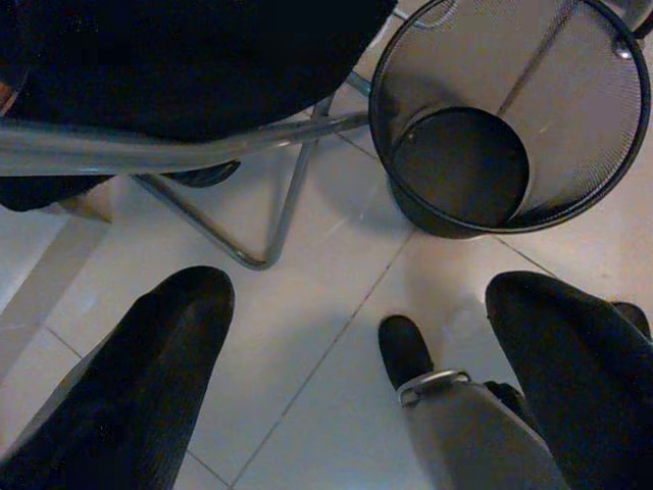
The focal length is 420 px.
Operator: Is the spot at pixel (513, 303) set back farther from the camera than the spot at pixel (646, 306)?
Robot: nope
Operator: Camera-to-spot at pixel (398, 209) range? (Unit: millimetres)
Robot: The spot at pixel (398, 209) appears at a camera distance of 657 millimetres.
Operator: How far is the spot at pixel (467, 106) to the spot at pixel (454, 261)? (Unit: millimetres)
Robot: The Euclidean distance from the spot at pixel (467, 106) to the spot at pixel (454, 261) measures 241 millimetres.
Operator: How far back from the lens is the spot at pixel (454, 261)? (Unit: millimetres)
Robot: The distance from the camera to the spot at pixel (454, 261) comes out to 640 millimetres.
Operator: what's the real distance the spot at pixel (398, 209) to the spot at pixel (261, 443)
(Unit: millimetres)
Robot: The spot at pixel (398, 209) and the spot at pixel (261, 443) are 433 millimetres apart.
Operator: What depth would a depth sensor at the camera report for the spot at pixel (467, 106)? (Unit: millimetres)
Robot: From the lens, the spot at pixel (467, 106) is about 629 millimetres away.
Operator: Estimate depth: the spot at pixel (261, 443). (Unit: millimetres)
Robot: The spot at pixel (261, 443) has a depth from the camera of 653 millimetres.
